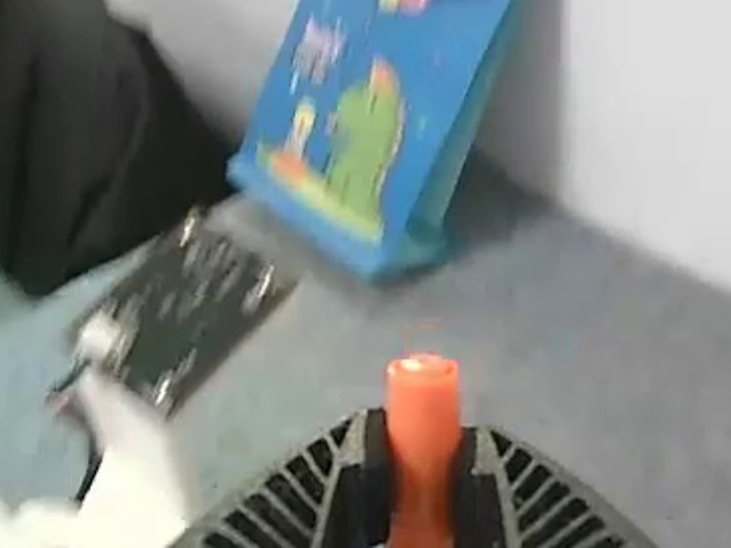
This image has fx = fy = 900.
Please tell me the depth of the blue gift bag at pixel (396,75) as seen from the camera. 64.6 centimetres
From where this photo was taken, how far away is the spot at pixel (607,75)? 60.5 centimetres
Find the real distance, not the image one, between the marker at pixel (418,414) and the blue gift bag at pixel (396,75). 55.0 centimetres
Depth reading at the marker at pixel (418,414)? 12.0 centimetres
the spot at pixel (229,105) further than 260 centimetres from cam no
distance camera the spot at pixel (587,520) 10.0 centimetres
If you measured straight from the spot at pixel (587,520) to the spot at pixel (229,105) with a ruler, what would you get? 103.5 centimetres
Estimate depth: the spot at pixel (456,67). 60.8 centimetres
